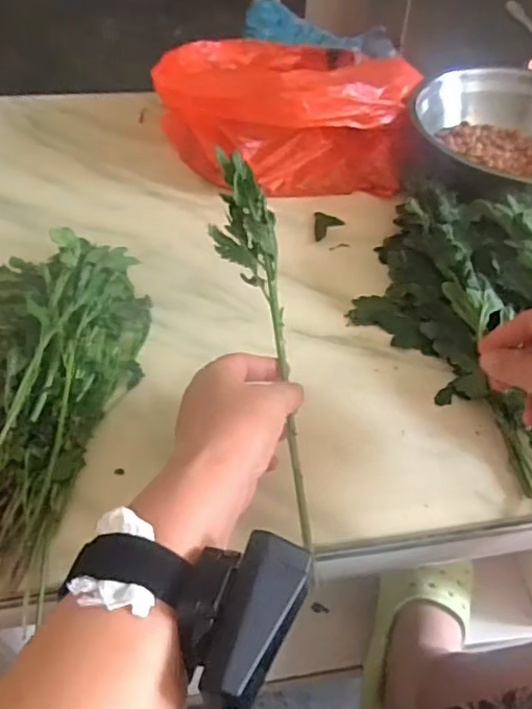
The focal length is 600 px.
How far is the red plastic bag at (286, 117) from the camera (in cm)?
68.0
